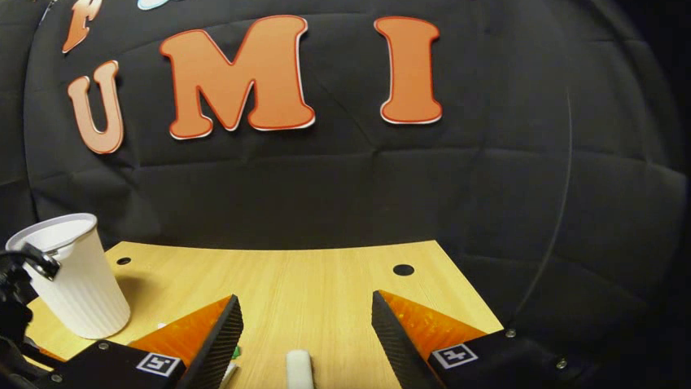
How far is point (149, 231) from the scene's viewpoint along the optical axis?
66.8 centimetres

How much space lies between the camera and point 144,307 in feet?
1.306

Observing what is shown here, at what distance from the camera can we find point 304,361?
29.8 cm

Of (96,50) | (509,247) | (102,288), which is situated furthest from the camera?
(509,247)

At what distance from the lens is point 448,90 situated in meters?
0.665

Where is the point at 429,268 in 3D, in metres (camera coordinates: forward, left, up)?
(0.616, -0.213, -0.199)

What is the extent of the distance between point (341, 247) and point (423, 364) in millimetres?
685

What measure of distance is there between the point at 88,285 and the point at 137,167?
45.4 cm

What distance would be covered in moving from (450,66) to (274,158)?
57.0 centimetres

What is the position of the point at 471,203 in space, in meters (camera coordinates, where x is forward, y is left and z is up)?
(0.795, -0.408, -0.027)

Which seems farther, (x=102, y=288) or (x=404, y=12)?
(x=404, y=12)

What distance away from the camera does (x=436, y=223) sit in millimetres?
793

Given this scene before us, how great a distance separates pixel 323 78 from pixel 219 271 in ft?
1.934

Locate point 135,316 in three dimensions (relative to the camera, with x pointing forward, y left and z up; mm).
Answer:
(362, 408, -284)

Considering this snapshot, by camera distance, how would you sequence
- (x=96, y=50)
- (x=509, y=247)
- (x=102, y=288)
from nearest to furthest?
1. (x=102, y=288)
2. (x=96, y=50)
3. (x=509, y=247)

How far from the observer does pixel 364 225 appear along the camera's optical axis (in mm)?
744

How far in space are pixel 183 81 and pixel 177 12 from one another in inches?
10.13

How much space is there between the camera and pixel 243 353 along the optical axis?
0.332 m

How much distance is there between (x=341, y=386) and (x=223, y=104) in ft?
2.188

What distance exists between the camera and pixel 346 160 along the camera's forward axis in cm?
66.7

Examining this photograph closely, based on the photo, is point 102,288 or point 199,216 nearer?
point 102,288

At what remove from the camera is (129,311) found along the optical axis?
1.190ft

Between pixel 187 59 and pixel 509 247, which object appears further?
pixel 509 247
